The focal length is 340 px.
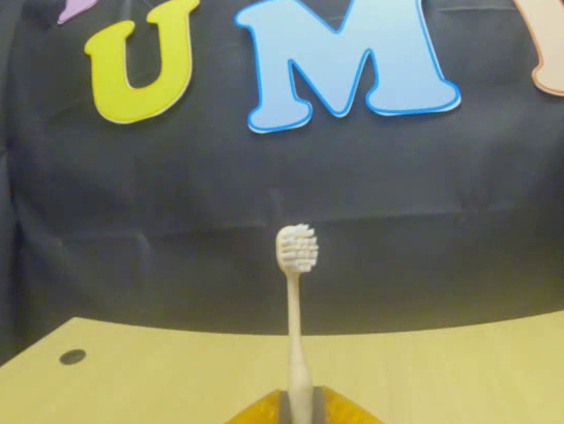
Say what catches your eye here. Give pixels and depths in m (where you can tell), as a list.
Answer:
- pale toothbrush [296,333]
- desk [513,416]: 0.225 m

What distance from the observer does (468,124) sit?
452mm

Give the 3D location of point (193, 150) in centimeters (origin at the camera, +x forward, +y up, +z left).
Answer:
(61.3, 13.4, 16.9)

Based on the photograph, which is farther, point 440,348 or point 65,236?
point 65,236

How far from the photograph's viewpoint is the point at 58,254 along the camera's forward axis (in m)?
0.716

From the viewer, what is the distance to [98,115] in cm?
67.0

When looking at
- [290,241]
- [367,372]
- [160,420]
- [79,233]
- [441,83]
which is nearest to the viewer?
[290,241]

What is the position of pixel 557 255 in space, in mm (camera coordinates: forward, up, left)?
(420, -72, -467)

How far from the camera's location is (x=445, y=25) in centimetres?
43.5

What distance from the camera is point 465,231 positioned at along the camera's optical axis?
47.6cm

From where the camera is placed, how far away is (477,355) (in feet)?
1.180

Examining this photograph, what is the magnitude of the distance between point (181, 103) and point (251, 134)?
0.175 meters

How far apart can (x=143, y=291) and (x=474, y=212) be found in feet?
2.251

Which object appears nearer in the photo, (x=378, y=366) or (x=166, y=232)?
(x=378, y=366)

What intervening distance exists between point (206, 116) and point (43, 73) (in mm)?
569

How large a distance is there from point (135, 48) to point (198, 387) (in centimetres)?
77.3

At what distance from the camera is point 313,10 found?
51.1 centimetres

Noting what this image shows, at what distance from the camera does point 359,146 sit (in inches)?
20.40
